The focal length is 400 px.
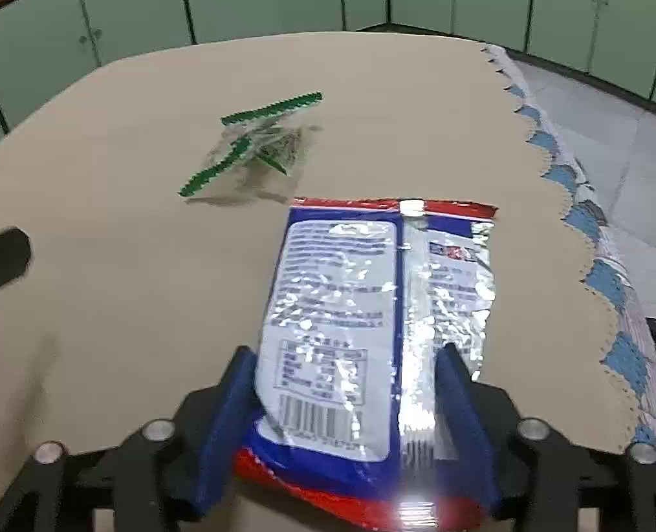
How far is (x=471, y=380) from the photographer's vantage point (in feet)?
0.309

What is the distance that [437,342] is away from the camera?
0.120 meters

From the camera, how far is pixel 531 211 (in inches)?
6.43

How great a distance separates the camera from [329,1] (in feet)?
5.871

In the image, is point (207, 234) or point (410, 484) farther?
point (207, 234)

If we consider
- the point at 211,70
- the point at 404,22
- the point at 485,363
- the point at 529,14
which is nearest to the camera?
the point at 485,363

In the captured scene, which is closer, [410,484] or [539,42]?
[410,484]

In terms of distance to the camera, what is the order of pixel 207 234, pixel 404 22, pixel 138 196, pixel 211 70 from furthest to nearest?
1. pixel 404 22
2. pixel 211 70
3. pixel 138 196
4. pixel 207 234

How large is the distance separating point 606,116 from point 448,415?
178.1 cm

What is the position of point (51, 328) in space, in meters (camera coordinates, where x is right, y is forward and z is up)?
(-0.126, 0.147, -0.029)

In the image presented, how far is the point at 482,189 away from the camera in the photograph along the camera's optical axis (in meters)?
0.179

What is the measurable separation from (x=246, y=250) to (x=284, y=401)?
0.077 m

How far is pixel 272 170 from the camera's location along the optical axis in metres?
0.207

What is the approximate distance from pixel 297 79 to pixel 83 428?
289mm

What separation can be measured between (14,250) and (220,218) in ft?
0.323

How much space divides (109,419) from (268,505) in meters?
0.065

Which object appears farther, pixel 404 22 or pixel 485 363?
pixel 404 22

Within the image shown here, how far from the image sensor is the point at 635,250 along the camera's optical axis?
0.787 m

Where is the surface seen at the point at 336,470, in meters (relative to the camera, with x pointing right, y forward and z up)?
(0.002, 0.096, -0.054)

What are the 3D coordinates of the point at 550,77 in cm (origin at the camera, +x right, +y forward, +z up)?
(108.6, 157.0, 92.7)

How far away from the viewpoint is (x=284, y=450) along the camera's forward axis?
100mm

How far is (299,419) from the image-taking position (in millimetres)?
105

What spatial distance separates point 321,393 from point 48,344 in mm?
125
